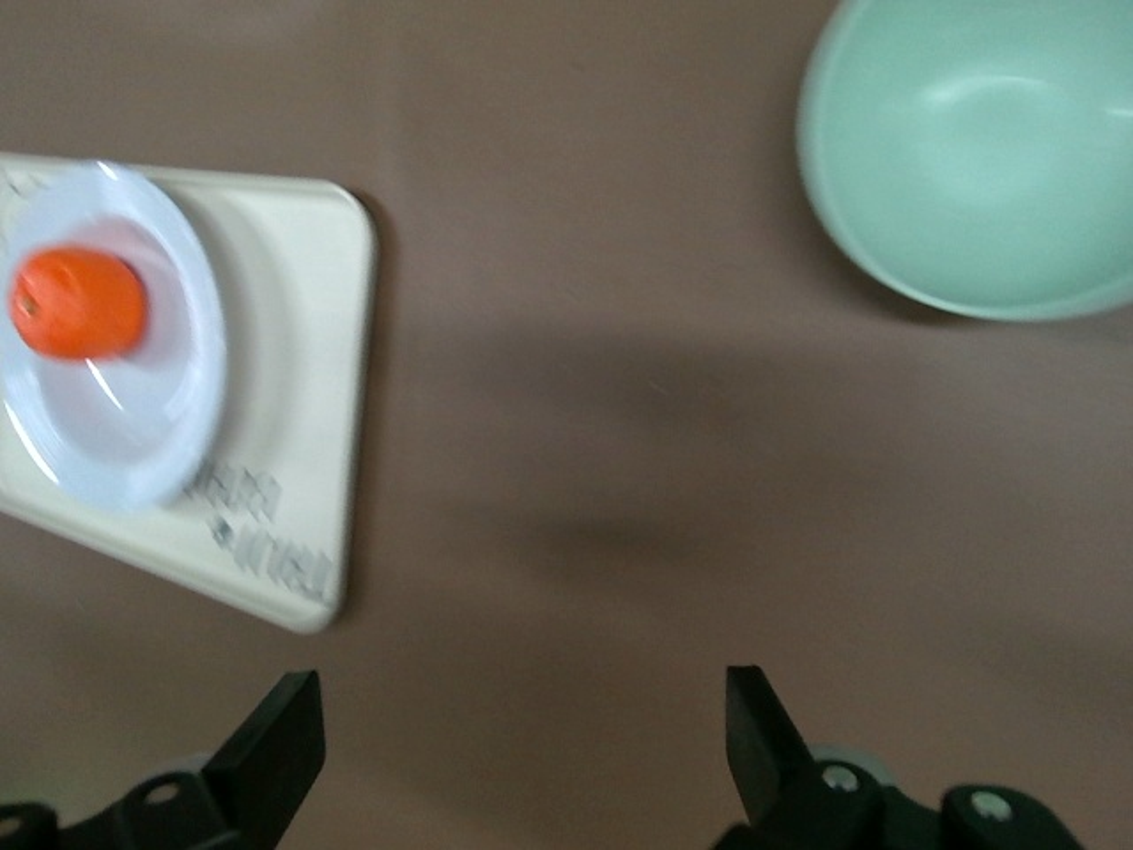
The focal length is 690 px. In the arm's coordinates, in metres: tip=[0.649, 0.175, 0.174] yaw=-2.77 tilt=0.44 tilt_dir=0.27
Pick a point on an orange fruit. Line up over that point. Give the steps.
Orange fruit: pixel (77, 300)
Spot straight below the gripper: (706, 525)
Error right in the image ~ -0.370 m
Error up in the image ~ 0.123 m
Image right, in the arm's axes = (cos(yaw), sin(yaw)) = (cos(-2.77), sin(-2.77)) = (-0.932, -0.363)
Image up, in the arm's axes = (-sin(yaw), cos(yaw)) = (0.363, -0.932)
Move = error right * image right + error up * image up = -0.370 * (-0.932, -0.363) + 0.123 * (0.363, -0.932) = (0.389, 0.020) m
New position = tip + move = (0.649, 0.175) + (0.389, 0.020) = (1.038, 0.195) m
Distance to move = sqrt(0.389**2 + 0.020**2) = 0.390 m
Lined up before moving (within 0.02 m)? 0.390 >= 0.02, so no
